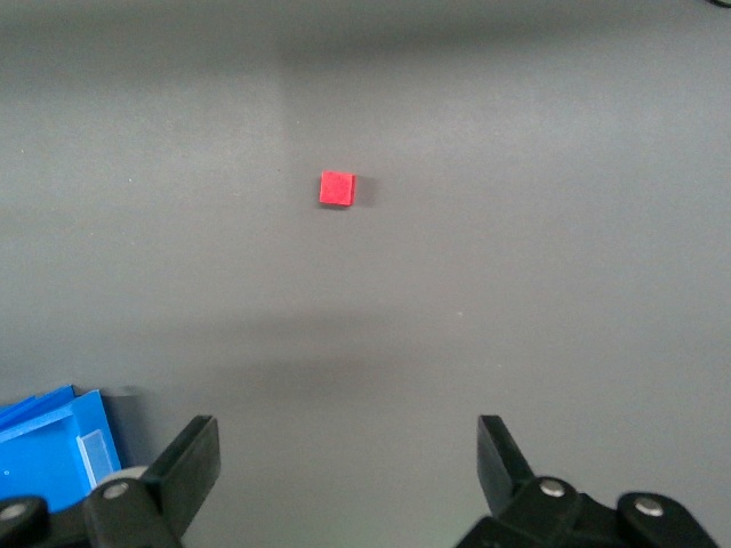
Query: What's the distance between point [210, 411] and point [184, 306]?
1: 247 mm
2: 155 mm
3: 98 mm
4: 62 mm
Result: 2: 155 mm
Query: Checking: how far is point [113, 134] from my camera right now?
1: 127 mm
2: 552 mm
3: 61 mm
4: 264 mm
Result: 2: 552 mm
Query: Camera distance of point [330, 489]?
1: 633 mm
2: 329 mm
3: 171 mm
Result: 1: 633 mm
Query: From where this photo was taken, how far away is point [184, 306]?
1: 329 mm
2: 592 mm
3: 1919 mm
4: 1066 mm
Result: 2: 592 mm
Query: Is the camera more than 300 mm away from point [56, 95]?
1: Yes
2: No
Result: 1: Yes
